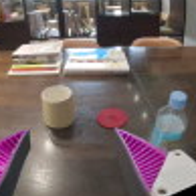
**How far is the spot at (188, 21) from me, looking through this camera?**
4075 mm

**Which has the larger distance to the camera, the pale cup at pixel (57, 108) or the spot at (120, 45)?**
the spot at (120, 45)

**I need to know: is the spot at (93, 116) over 650 mm from the camera? Return a boolean.**
false

**How far does the pale cup at pixel (57, 108) sit from the spot at (85, 112)?**
122 mm

**Could you estimate how much farther the spot at (170, 49) is from the camera than the spot at (65, 91)?**
570 mm

**How far from the camera would you say the spot at (85, 112) is?**
533 mm

**How far off is the spot at (47, 39) from whoever took this picture?**
1787 mm

**Please determine how far apart the spot at (93, 116) and the spot at (170, 49) are.**
786 mm

